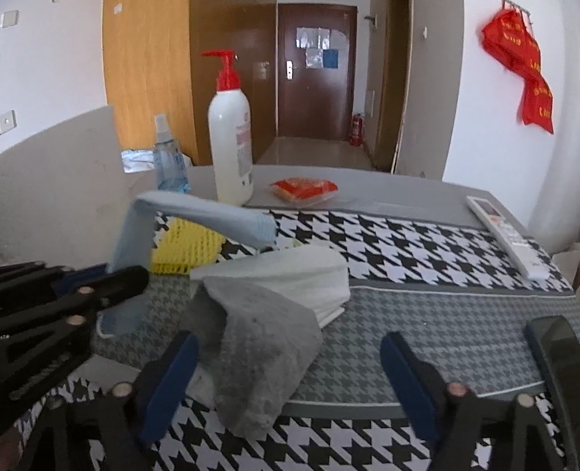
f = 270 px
how far away is pixel x=233, y=348 from pixel x=429, y=230
Answer in millimeters.
=> 283 mm
Work out how far pixel x=488, y=313 is from pixel x=233, y=110. Answer in millimeters.
=> 335 mm
Now determine: pixel x=293, y=323 or pixel x=233, y=110, which is farther from the camera?
=> Pixel x=233, y=110
